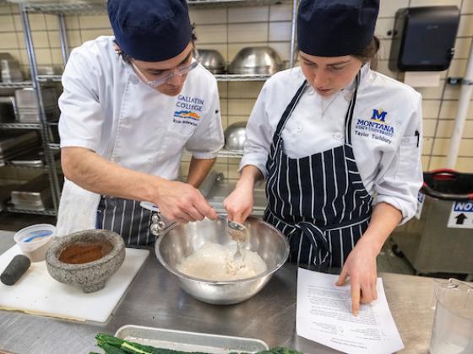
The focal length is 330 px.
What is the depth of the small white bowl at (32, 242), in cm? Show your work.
Edge pixels: (13, 236), (54, 236)
True size ≈ 12.2 cm
Size in pixels = 54 − 13 = 41 px
Distance = focal length × true size ÷ size in pixels = 330 × 12.2 ÷ 41 = 98.2 cm
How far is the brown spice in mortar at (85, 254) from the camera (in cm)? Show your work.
Edge pixels: (59, 254), (111, 251)
True size ≈ 13.8 cm
Size in pixels = √((111 − 59)² + (254 − 251)²) = 52 px
Distance = focal length × true size ÷ size in pixels = 330 × 13.8 ÷ 52 = 87.6 cm
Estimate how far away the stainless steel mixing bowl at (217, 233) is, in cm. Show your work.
Edge pixels: (155, 255), (288, 255)
True size ≈ 38.5 cm
Size in pixels = 288 − 155 = 133 px
Distance = focal length × true size ÷ size in pixels = 330 × 38.5 ÷ 133 = 95.5 cm
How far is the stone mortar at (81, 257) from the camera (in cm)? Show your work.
Edge pixels: (45, 260), (124, 260)
True size ≈ 19.4 cm
Size in pixels = 124 − 45 = 79 px
Distance = focal length × true size ÷ size in pixels = 330 × 19.4 ÷ 79 = 81.0 cm
